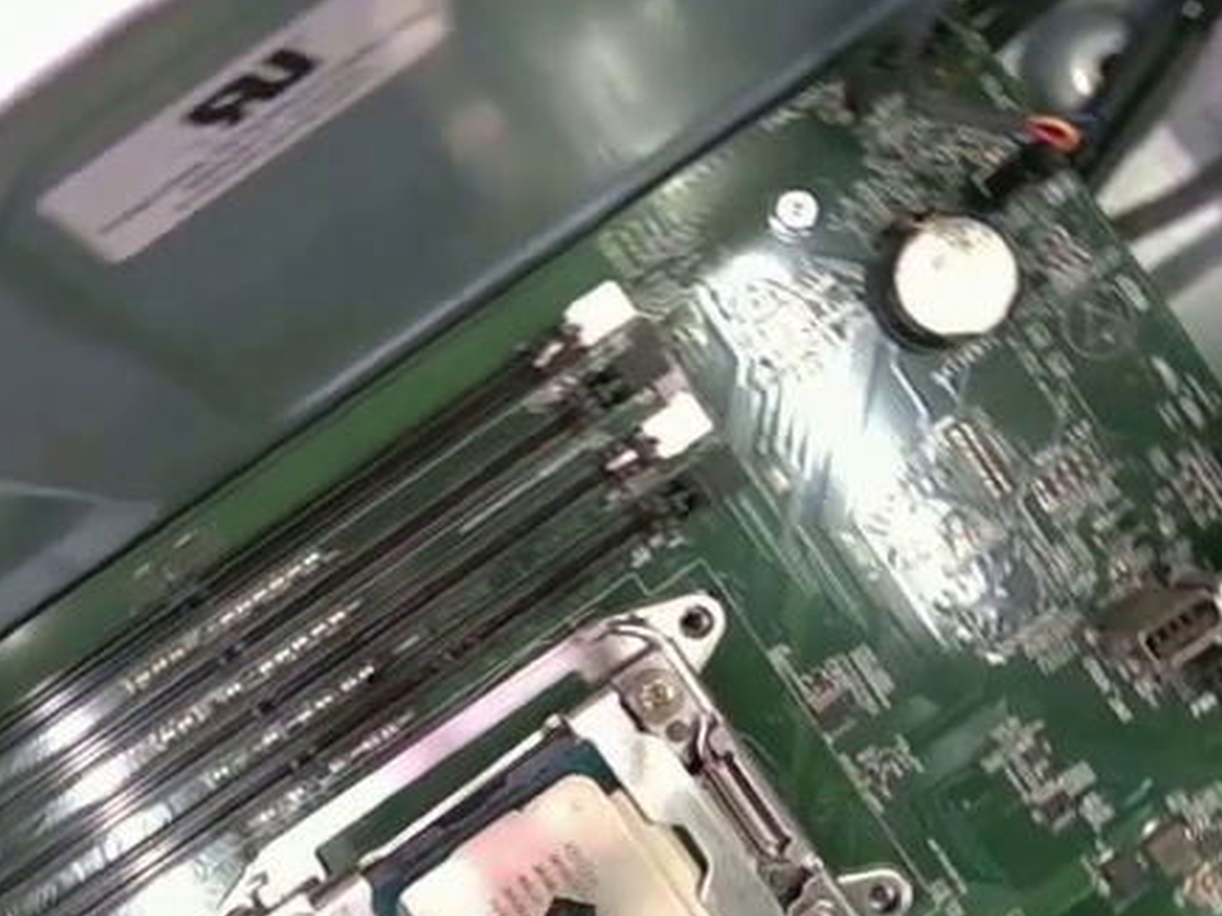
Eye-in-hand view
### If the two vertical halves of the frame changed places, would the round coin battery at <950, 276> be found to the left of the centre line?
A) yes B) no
A

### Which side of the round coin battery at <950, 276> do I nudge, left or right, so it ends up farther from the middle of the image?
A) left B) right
A

